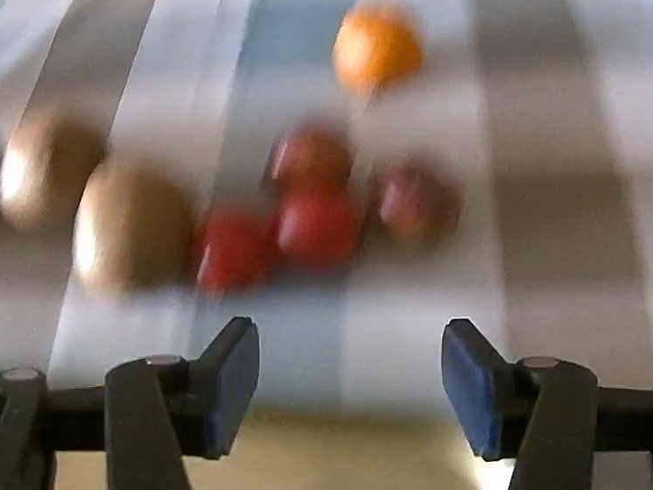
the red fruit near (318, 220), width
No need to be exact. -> ~3 cm.
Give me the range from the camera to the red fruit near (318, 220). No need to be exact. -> ~25 cm.
